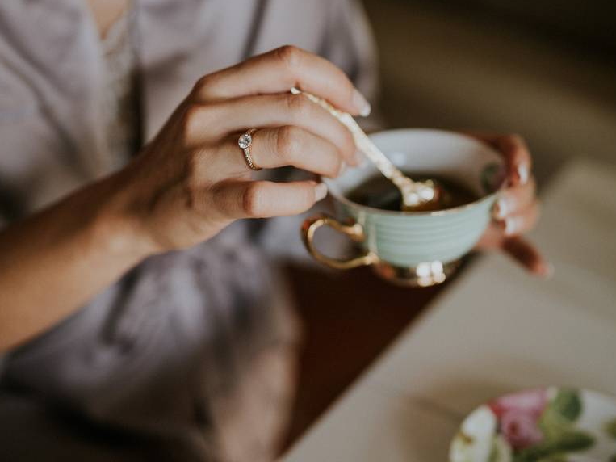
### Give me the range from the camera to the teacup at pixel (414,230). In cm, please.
56.1

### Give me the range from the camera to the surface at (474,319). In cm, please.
70.2

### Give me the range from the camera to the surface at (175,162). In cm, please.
55.4

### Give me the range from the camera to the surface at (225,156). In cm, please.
53.6

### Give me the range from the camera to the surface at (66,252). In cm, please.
62.3

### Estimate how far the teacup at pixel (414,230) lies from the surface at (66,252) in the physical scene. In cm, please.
20.7

